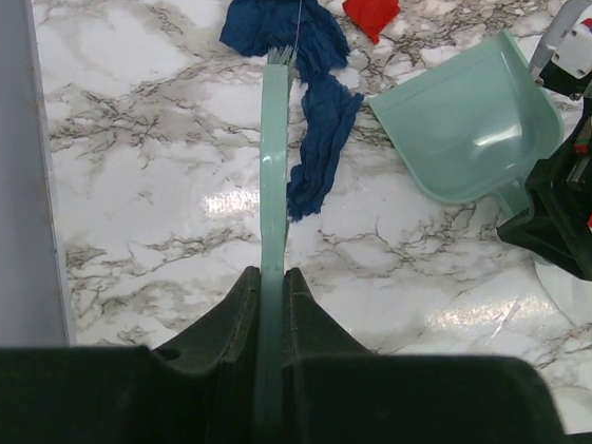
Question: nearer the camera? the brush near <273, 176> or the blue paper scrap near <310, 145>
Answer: The brush.

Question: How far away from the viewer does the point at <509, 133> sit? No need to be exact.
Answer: ~386 mm.

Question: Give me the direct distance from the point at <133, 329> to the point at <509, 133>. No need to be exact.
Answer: ~401 mm.

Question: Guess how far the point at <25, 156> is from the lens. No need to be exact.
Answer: ~397 mm.

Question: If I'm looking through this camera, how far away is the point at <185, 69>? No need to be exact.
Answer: ~393 mm.

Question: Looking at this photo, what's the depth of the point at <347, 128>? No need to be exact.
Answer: ~374 mm.

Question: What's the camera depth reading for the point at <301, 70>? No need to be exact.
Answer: ~382 mm.

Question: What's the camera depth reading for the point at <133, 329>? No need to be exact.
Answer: ~393 mm.

